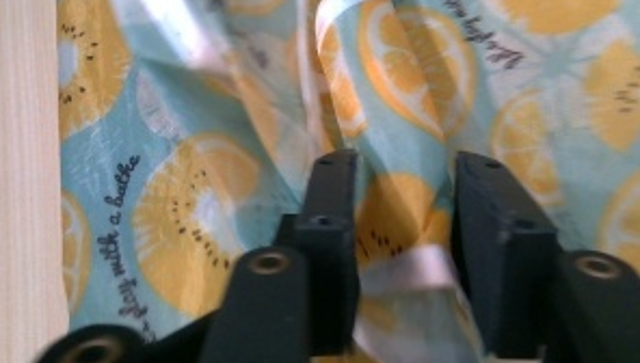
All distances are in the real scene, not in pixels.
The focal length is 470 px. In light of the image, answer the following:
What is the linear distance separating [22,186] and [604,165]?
212 millimetres

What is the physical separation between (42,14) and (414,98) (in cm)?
20.1

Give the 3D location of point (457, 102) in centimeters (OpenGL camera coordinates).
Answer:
(4.5, 2.6, -14.9)

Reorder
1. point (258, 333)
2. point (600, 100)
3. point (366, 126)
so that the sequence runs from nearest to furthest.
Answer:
point (258, 333), point (366, 126), point (600, 100)

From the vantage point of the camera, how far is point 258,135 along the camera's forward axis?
142mm

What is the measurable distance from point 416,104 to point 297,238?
0.05 metres

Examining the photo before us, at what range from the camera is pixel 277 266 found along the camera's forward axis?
7.1cm

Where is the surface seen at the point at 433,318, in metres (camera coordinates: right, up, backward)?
(0.023, -0.028, -0.095)

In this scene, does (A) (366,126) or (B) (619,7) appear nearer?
(A) (366,126)

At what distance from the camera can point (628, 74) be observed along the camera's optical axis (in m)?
0.13

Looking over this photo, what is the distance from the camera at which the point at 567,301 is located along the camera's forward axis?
63 mm

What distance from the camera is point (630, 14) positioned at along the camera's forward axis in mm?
138

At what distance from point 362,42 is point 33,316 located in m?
0.15

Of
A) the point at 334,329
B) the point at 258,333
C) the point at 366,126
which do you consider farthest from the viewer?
the point at 366,126

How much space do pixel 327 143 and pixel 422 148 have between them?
43mm

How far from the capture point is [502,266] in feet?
0.24

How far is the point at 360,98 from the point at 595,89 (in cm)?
7.6

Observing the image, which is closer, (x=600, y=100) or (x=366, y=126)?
(x=366, y=126)

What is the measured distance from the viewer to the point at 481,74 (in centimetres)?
15.3

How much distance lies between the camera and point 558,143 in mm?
134

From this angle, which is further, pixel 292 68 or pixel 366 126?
pixel 292 68

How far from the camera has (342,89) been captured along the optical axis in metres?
0.12

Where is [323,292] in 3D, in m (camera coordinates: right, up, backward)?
(0.001, -0.018, -0.077)
